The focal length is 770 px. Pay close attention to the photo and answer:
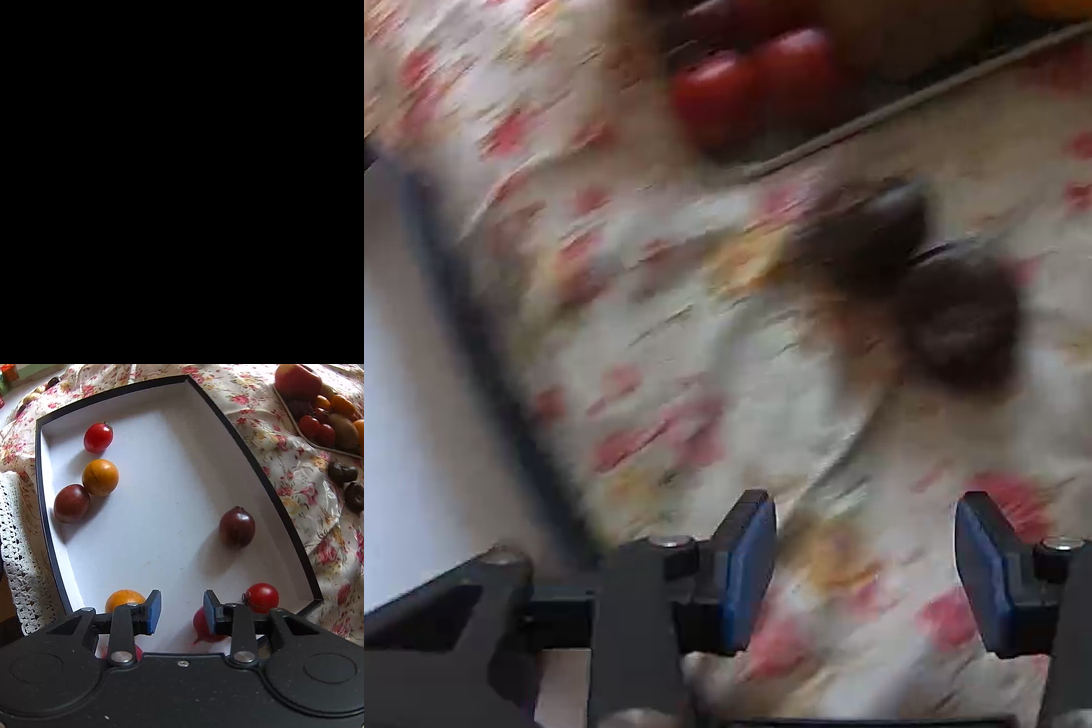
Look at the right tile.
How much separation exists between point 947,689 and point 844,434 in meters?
0.07

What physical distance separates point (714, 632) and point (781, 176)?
0.17m

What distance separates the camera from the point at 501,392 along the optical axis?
0.27 meters

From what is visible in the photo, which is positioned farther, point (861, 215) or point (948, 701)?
point (861, 215)

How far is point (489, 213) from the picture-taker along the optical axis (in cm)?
29.0

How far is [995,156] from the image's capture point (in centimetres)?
22.3

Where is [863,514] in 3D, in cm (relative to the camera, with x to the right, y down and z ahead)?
(3.5, 4.1, 20.3)

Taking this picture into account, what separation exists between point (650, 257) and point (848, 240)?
0.07 meters

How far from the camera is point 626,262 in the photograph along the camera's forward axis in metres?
0.25

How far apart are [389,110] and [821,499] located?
318 millimetres

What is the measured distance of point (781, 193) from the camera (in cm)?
23.8

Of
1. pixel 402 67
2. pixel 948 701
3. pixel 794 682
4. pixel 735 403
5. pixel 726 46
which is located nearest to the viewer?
pixel 948 701

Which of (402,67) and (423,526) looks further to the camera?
(402,67)

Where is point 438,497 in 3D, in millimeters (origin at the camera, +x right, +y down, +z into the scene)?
(-114, 52, 283)

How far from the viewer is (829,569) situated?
20.0 cm

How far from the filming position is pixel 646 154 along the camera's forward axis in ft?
0.87

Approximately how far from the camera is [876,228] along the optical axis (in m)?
0.20

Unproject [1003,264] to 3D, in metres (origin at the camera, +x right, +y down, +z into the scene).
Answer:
(0.072, -0.026, 0.192)

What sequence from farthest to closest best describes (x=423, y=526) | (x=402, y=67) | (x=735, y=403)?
(x=402, y=67)
(x=423, y=526)
(x=735, y=403)

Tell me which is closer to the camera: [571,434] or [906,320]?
[906,320]

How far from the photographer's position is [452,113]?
1.059 ft

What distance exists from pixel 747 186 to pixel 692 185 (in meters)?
0.02

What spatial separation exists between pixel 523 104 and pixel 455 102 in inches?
2.06
